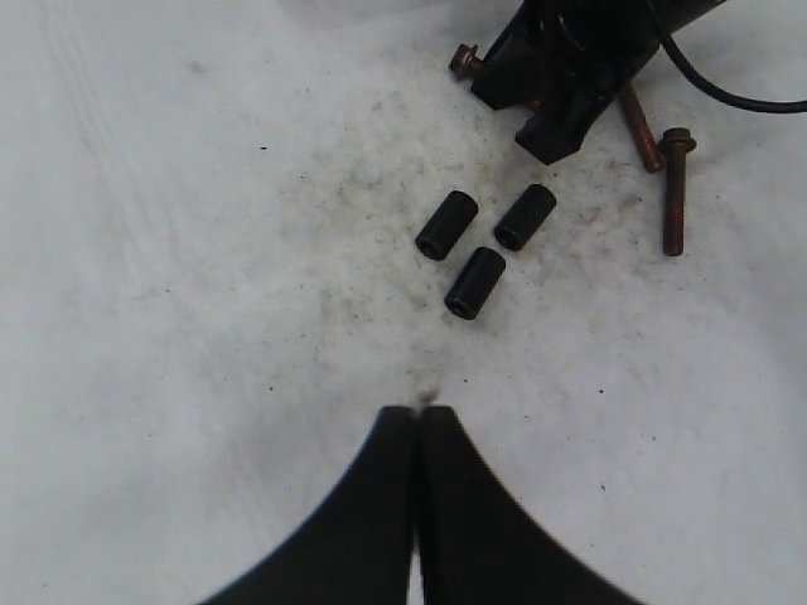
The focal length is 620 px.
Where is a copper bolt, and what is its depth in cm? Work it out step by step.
Location: (467, 63)
Endpoints: (454, 55), (481, 69)
Size in pixels = sqrt((481 - 454)^2 + (69 - 55)^2) = 30 px
Real size: about 1.7 cm
Depth = focal length * real size / size in pixels = 620 * 1.7 / 30 = 35.1 cm
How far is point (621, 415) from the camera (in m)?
0.312
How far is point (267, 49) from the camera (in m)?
0.327
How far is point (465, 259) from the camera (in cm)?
31.8
